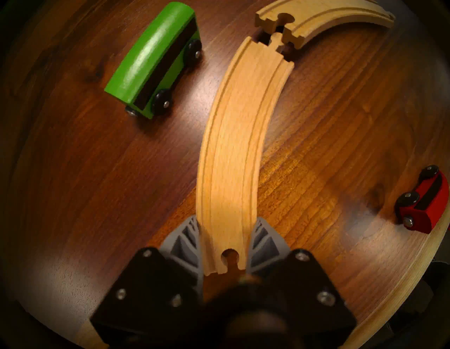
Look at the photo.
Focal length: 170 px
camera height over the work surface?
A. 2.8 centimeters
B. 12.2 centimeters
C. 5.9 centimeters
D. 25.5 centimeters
B
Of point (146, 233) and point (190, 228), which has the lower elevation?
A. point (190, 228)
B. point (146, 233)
B
